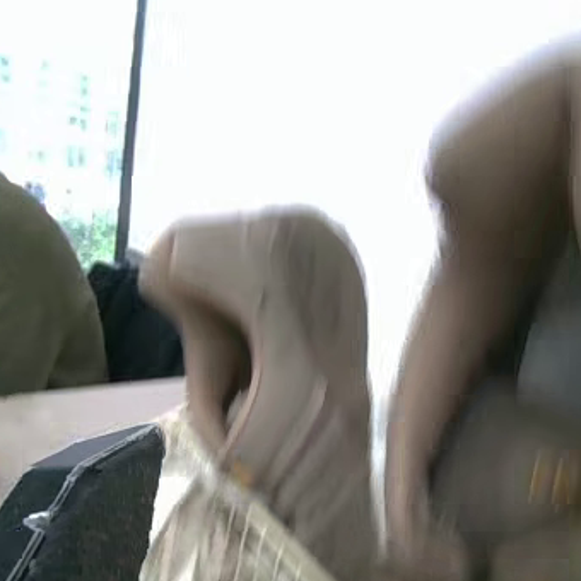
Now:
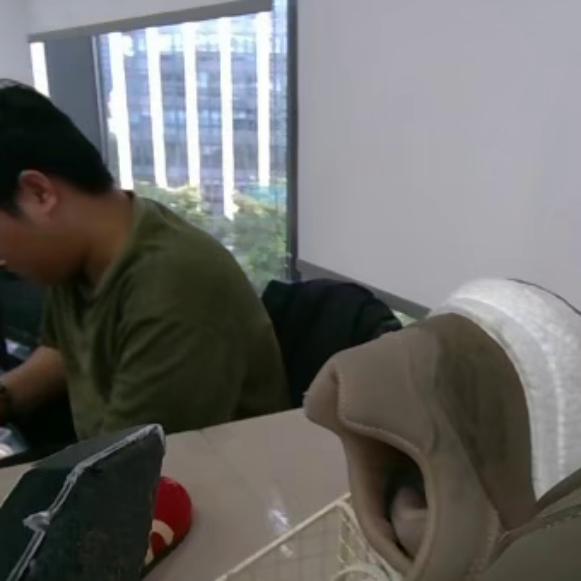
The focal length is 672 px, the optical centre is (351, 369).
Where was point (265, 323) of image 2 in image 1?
[88, 298]
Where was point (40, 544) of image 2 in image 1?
on the gripper
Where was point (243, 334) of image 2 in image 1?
[62, 302]
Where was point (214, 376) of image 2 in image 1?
[24, 345]
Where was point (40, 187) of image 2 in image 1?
out of view
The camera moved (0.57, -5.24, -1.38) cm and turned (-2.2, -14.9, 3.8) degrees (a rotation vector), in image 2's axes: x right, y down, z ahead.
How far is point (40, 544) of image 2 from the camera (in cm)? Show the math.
Same point in image 1: it moves with the camera, so can't triangulate
Depth by eye ≈ 6.5 cm
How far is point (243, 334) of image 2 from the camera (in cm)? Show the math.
Same point in image 1: (62, 302)
Lens distortion: small
Without the rotation = (62, 302) rotated by (2.2, 14.9, -3.8) degrees = (247, 294)
Shift in y = 294 − 334 = -40 px
Pixels from centre = 294 − 369 = -75 px
Depth = (focal length × move down − pixels from centre × move ahead) ÷ shift = (672 × (-5.24) − (-75) × (-1.38)) ÷ (-40) = (-3521.28 − 103.5) ÷ (-40) = -3624.78 ÷ (-40) = 90.6 cm
